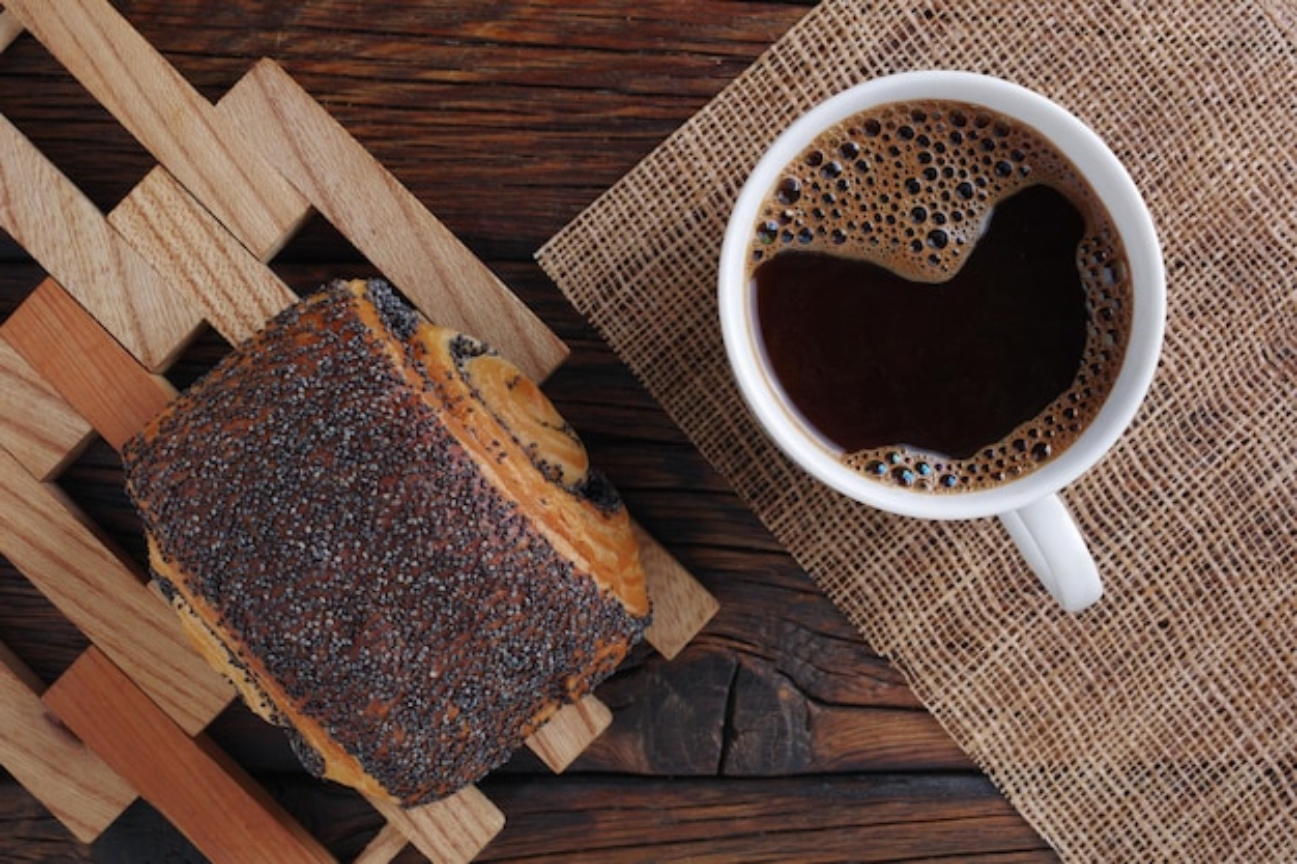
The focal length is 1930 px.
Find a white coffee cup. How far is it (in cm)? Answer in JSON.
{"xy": [1043, 481], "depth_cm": 37.1}
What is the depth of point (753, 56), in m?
0.44
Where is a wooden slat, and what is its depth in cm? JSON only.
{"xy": [388, 218], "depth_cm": 42.0}
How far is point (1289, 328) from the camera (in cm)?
42.3
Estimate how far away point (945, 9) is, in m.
0.42
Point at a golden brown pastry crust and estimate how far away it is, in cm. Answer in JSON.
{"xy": [388, 543], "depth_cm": 38.3}
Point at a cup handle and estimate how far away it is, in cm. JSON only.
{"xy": [1055, 552], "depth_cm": 37.5}
